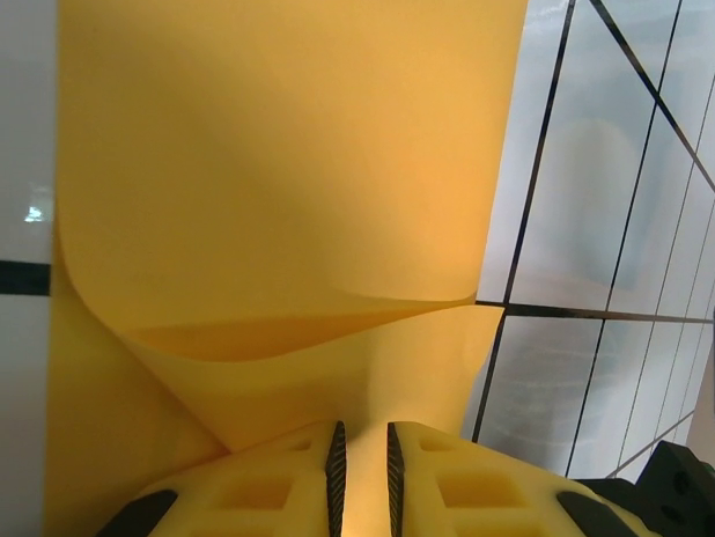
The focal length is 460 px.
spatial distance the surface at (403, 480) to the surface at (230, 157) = 0.055 metres
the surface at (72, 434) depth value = 0.060 metres
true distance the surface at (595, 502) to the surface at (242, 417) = 0.054 metres
